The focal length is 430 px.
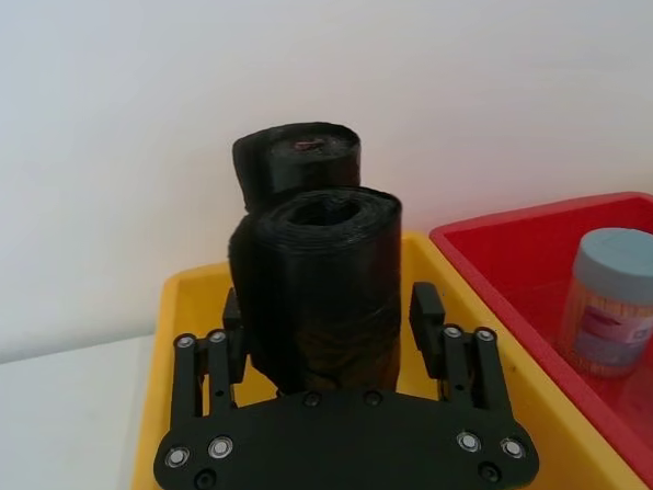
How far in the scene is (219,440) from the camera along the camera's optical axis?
10.8 cm

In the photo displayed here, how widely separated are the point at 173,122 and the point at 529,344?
236mm

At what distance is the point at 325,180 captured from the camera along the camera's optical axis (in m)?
0.184

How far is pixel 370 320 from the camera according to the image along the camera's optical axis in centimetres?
13.5

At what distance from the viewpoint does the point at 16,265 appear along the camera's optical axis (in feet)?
0.958

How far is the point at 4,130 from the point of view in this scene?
0.245m

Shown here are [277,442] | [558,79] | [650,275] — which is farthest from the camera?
[558,79]

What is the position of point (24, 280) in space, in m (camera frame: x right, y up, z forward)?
(-0.214, -0.025, 0.299)

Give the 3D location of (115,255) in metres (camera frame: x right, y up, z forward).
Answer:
(-0.153, -0.008, 0.309)

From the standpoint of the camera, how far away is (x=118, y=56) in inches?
9.29

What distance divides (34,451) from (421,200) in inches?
12.13

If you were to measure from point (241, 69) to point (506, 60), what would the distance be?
0.183 metres

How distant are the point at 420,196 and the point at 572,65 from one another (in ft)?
0.475

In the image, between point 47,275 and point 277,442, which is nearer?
point 277,442

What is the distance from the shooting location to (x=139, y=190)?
0.287 m

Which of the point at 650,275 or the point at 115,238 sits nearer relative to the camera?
the point at 650,275

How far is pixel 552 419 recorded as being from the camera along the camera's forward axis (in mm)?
169

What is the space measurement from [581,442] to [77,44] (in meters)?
0.298

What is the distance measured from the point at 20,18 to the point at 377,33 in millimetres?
196

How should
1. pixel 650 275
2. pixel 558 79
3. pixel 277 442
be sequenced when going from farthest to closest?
1. pixel 558 79
2. pixel 650 275
3. pixel 277 442

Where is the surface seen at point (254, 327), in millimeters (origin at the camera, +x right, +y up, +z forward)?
(-25, -29, 151)

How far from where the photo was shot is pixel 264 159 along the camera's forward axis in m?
0.187

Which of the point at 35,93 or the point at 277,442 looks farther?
the point at 35,93
